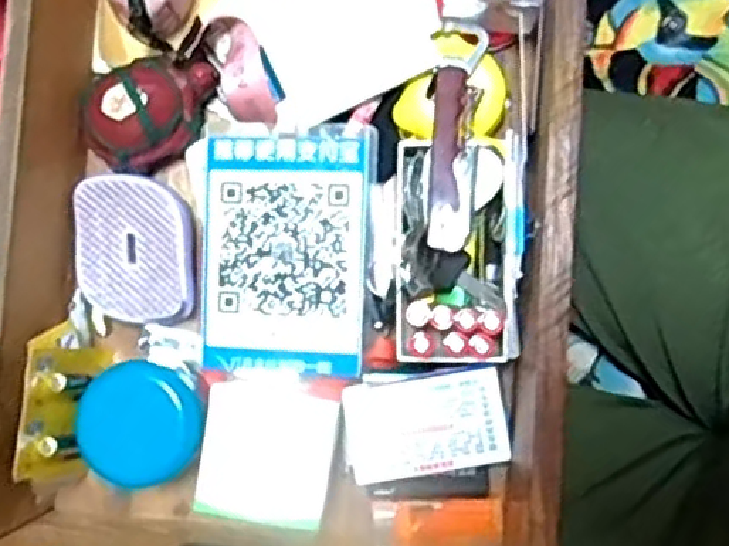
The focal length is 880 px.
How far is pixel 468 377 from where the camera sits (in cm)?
50.5

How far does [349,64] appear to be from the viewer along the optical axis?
1.703 ft

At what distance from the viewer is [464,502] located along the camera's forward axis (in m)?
0.521

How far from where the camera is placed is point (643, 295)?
1.917 ft

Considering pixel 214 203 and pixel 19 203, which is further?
pixel 214 203

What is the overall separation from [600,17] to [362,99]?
0.273m

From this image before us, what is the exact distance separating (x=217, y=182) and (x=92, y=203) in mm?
74

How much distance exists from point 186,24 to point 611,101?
31.0 centimetres

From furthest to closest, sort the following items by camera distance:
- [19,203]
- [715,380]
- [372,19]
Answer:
[715,380] → [372,19] → [19,203]

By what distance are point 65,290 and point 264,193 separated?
0.134 metres

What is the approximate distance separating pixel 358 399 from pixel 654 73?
0.348 m

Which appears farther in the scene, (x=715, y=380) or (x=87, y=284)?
(x=715, y=380)

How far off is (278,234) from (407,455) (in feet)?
0.485

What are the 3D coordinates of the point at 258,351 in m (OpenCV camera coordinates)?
(-0.062, 0.046, 0.518)

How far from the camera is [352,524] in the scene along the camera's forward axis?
51.6 centimetres

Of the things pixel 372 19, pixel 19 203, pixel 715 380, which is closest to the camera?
pixel 19 203

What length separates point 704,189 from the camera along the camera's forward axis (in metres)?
0.574

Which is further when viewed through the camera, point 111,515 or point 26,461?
point 111,515

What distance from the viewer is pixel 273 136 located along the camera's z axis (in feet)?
1.684

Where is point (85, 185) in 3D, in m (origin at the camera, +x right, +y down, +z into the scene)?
(-0.163, -0.051, 0.515)

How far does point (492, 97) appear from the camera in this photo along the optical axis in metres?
0.502

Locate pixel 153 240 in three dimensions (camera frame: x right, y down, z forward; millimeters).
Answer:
(-123, -19, 516)

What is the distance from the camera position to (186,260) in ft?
1.702
